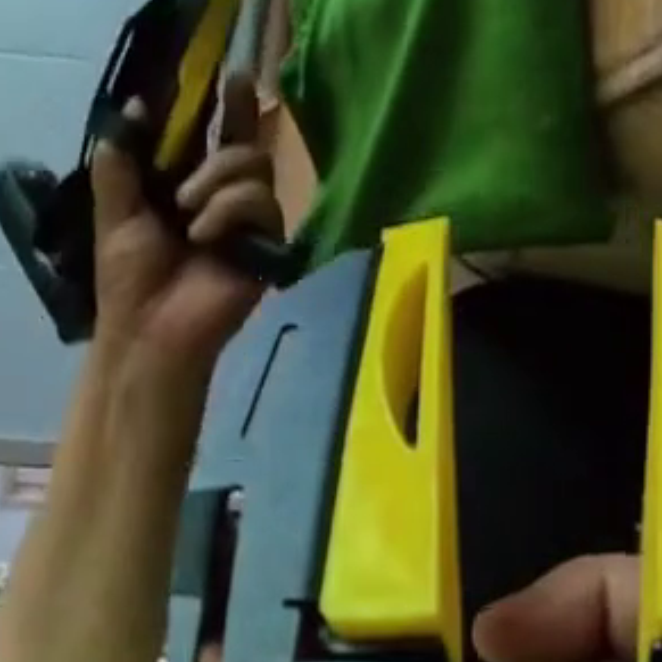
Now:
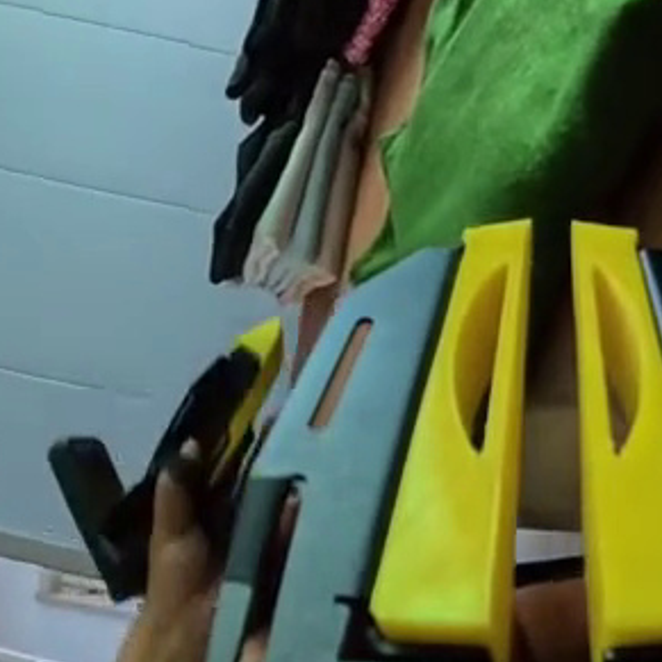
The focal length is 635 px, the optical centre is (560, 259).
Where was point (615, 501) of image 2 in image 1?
moved
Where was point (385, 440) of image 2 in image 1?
moved
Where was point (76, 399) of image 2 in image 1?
[9, 279]
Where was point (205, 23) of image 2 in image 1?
out of view
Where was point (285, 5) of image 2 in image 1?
out of view
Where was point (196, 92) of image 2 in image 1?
out of view
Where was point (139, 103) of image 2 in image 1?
out of view
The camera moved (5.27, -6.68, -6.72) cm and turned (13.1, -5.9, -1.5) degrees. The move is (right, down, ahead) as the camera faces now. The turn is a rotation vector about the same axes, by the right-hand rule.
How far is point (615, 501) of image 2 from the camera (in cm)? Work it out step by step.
Same point in image 1: it moved, so can't triangulate
Estimated depth ~ 7.2 cm
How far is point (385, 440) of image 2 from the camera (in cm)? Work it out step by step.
Same point in image 1: it moved, so can't triangulate
Estimated depth ~ 7.8 cm
